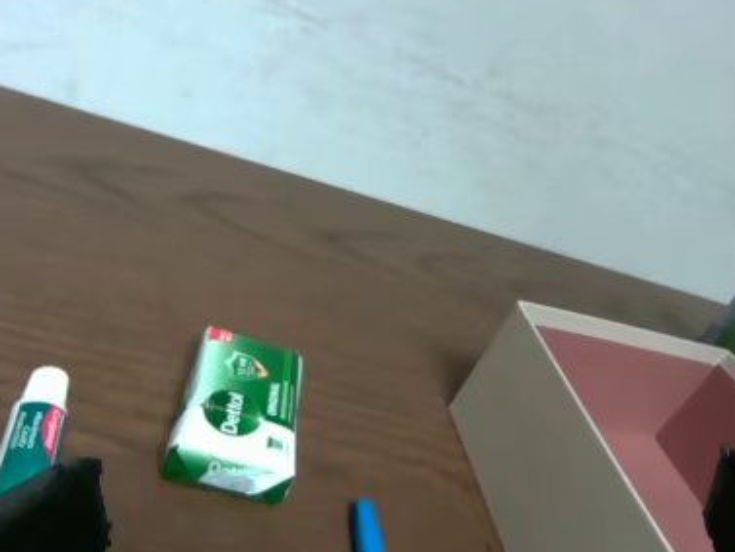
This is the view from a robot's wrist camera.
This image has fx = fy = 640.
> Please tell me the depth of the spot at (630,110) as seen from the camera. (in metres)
0.637 metres or so.
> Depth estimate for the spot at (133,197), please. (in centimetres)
About 46.9 centimetres.
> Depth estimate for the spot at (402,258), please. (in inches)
It's 22.2 inches away.
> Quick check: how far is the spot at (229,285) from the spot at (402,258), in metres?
0.184 metres or so.
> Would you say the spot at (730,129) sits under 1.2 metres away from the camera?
yes
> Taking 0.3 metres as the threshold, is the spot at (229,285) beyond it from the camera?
yes
